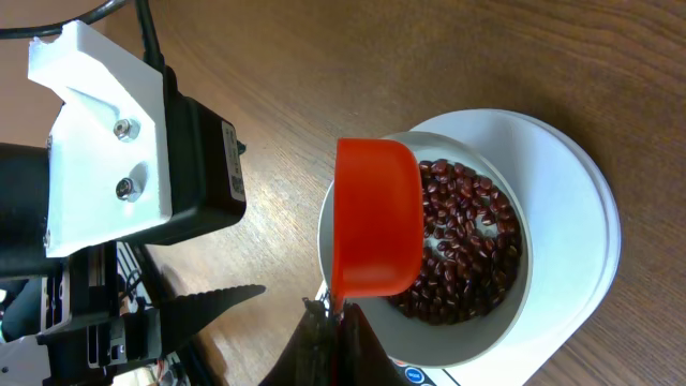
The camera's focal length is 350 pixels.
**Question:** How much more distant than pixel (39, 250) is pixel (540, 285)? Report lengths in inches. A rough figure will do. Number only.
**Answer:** 2

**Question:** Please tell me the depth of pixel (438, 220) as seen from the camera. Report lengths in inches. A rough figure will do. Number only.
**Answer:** 8

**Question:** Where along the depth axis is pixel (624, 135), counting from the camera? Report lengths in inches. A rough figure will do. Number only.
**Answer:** 7

